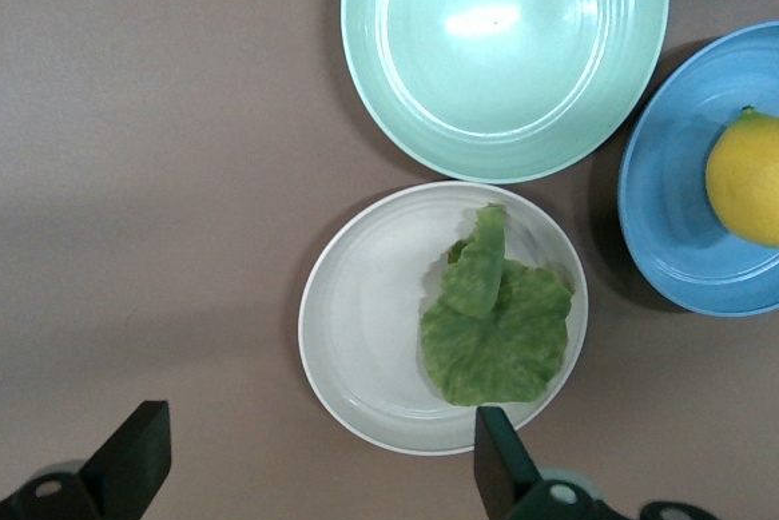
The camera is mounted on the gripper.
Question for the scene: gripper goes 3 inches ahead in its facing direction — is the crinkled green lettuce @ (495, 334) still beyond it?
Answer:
Yes.
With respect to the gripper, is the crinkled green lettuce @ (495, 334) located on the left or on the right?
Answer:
right
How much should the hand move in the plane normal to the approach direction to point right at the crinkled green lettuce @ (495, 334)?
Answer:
Right by 4.3 inches and down by 1.0 inches.
